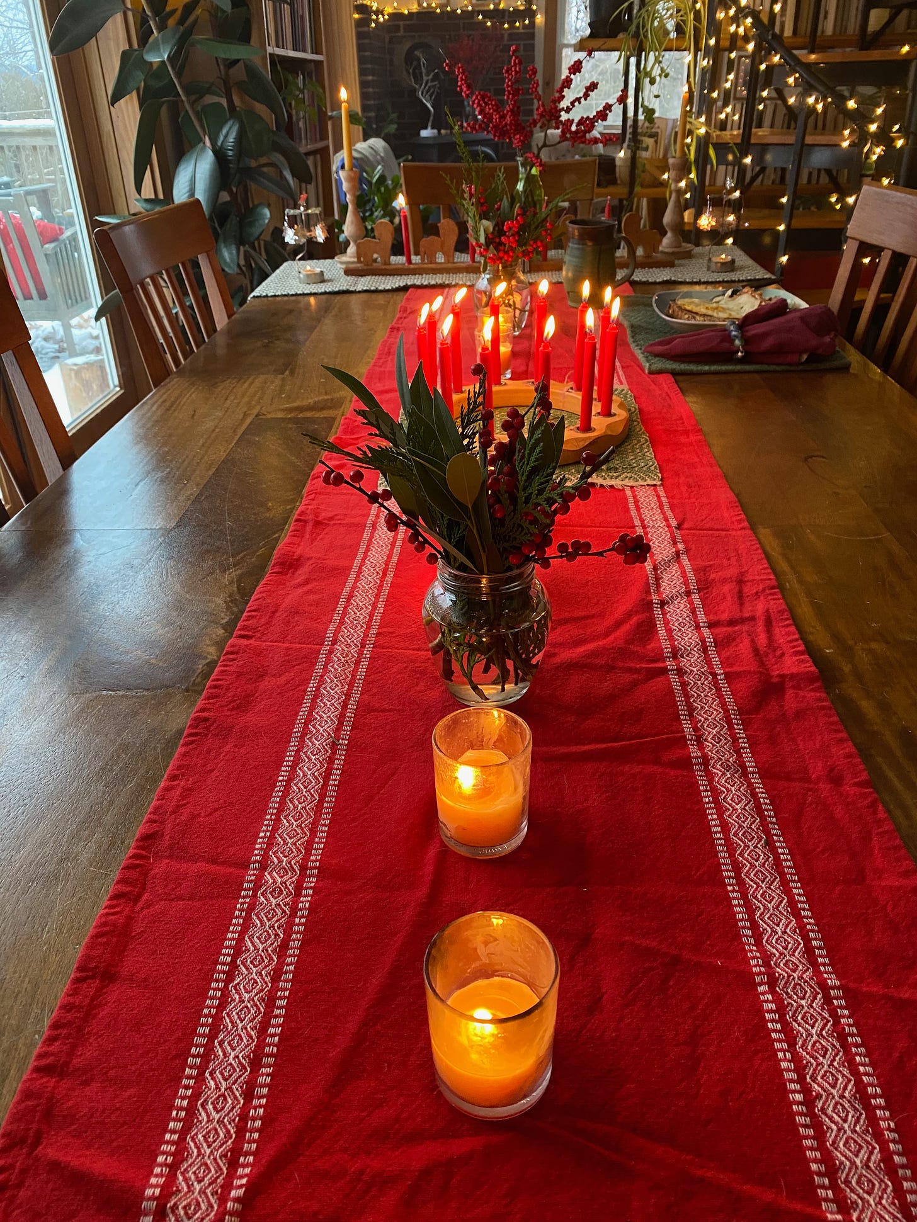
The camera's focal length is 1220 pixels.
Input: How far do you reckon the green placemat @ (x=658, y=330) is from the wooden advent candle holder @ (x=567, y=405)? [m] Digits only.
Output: 0.430
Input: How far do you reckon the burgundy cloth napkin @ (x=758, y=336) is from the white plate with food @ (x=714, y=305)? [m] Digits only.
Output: 0.200
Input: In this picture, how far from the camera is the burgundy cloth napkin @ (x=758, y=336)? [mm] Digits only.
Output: 1716
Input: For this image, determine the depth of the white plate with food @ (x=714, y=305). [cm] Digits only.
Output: 189.3
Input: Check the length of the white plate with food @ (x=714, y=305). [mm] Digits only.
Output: 232
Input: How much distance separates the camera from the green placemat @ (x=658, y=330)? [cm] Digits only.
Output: 186.1
